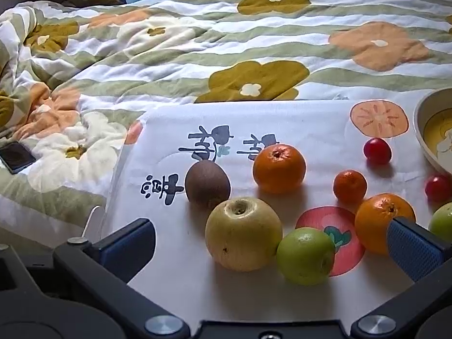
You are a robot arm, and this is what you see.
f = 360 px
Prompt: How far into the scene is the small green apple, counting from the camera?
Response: approx. 30.0 cm

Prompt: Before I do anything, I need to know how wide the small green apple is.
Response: approx. 5.3 cm

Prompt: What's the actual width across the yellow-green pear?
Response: approx. 6.8 cm

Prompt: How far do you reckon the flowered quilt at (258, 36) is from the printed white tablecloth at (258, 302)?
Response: approx. 88.5 cm

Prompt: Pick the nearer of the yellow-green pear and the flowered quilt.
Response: the yellow-green pear

